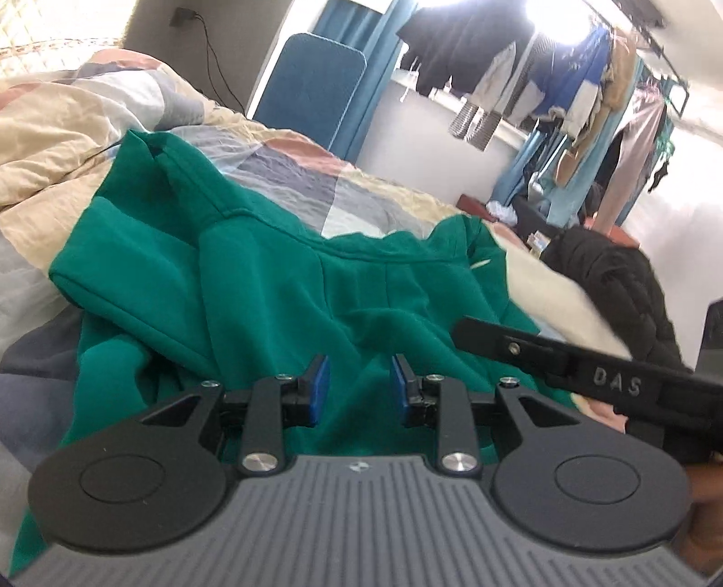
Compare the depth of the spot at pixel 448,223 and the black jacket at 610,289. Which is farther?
The black jacket at 610,289.

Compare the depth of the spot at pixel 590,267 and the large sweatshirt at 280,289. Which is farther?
The spot at pixel 590,267.

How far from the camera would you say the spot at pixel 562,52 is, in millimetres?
1242 mm.

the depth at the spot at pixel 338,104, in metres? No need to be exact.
1.31 m.

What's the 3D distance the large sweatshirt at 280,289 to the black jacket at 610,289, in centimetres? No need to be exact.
68 cm.

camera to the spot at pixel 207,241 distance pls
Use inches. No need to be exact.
9 in.

